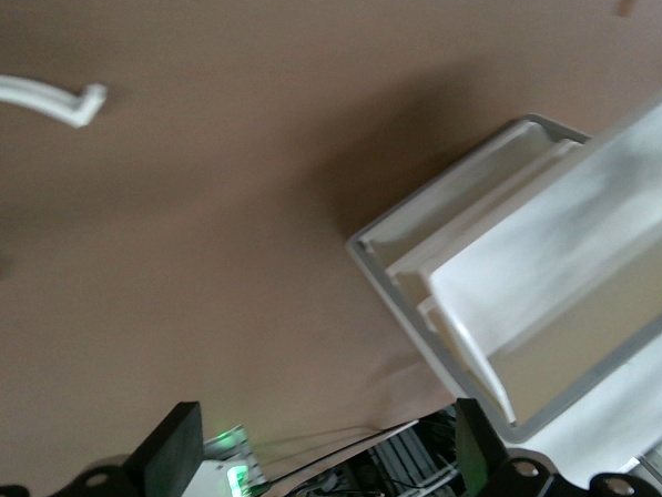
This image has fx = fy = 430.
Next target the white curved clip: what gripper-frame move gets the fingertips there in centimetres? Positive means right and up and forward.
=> [-18.7, 14.4, 14.4]
